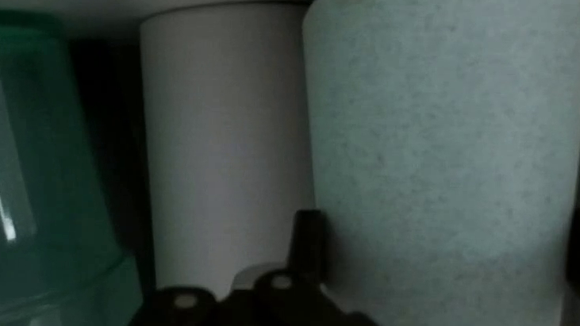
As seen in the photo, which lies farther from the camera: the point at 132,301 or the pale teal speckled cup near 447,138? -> The point at 132,301.
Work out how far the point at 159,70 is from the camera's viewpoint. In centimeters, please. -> 19.7cm.
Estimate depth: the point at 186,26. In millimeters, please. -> 189mm.
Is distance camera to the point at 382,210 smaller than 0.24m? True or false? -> True.
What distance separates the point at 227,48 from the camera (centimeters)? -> 18.8cm.
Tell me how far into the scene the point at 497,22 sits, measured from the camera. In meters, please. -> 0.125m.
